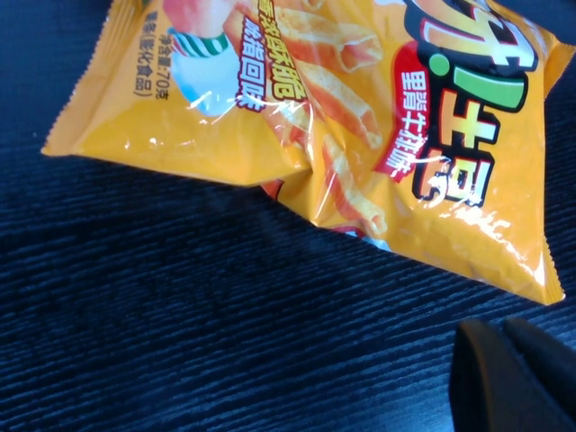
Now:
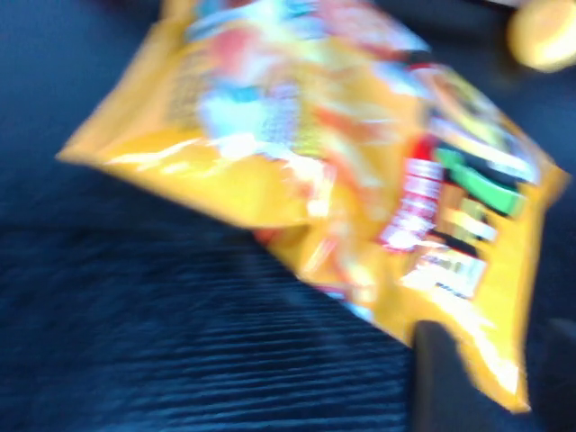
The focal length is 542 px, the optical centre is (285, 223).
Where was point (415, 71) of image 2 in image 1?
out of view
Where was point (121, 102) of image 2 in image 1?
[88, 87]
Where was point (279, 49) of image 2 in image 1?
out of view
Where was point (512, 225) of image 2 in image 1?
[515, 120]
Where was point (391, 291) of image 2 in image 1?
[404, 216]
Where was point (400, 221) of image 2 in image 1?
[399, 143]
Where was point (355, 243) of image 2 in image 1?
[358, 176]
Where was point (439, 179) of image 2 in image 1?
[430, 90]
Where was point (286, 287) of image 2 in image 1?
[305, 236]
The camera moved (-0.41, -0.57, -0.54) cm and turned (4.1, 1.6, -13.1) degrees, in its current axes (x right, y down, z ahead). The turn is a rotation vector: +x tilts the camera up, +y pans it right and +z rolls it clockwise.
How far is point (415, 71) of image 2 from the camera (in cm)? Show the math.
Same point in image 1: out of view, so can't triangulate
Depth ~ 26.1 cm
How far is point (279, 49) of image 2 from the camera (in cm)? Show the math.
Same point in image 1: out of view, so can't triangulate
Depth ~ 23.7 cm
